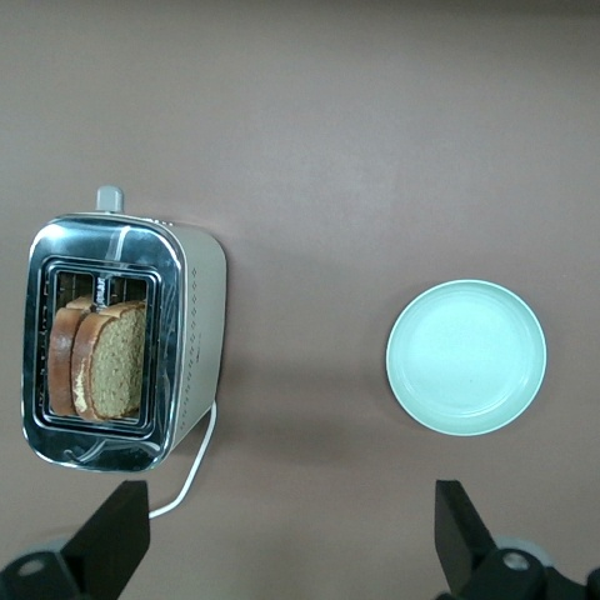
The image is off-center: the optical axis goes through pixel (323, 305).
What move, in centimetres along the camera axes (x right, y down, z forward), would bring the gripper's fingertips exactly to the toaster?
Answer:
-19.0, -10.7, 28.3
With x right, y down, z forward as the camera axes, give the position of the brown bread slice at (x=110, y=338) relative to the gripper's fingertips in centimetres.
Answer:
-18.1, -3.3, 26.8
